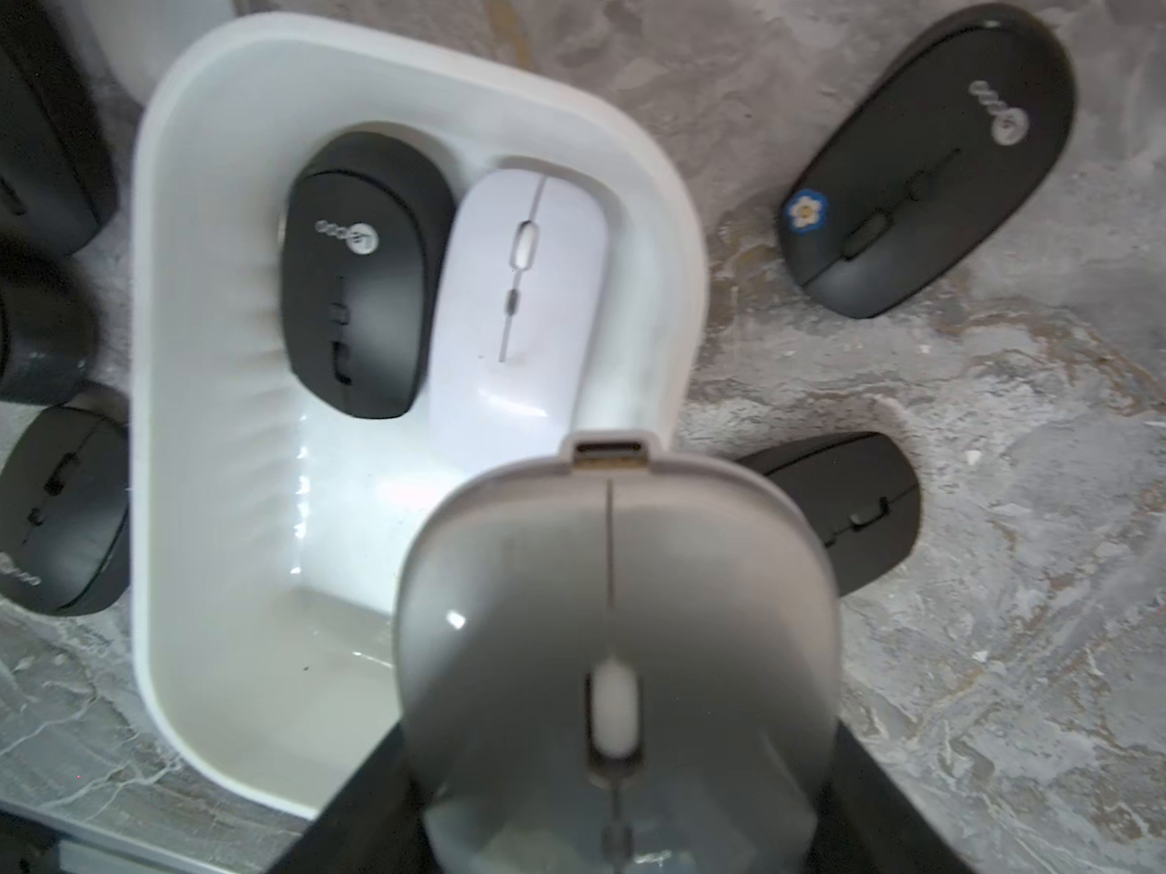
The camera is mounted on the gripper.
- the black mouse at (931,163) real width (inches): 2
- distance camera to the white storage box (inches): 9
